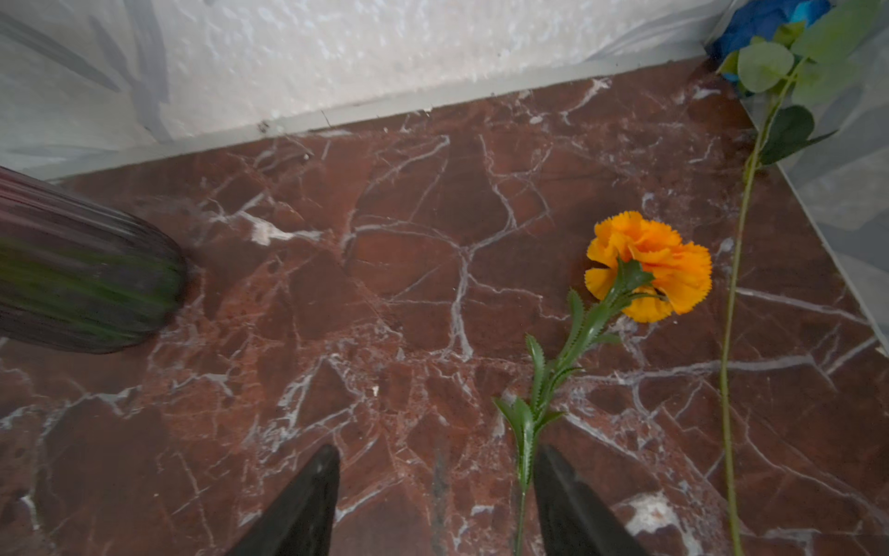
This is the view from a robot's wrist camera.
Check the wrist cam and decide if the hand goes up or down to aim at the deep blue rose at (766, 19).
Up.
Distance between end-effector fingertips and the orange marigold at (649, 267)?
0.180 metres.
Side offset from my fingertips to the deep blue rose at (766, 19)?
0.268 metres right.
0.2 metres forward along the gripper axis — would that still leave it short of the deep blue rose at (766, 19)? Yes or no?
Yes.
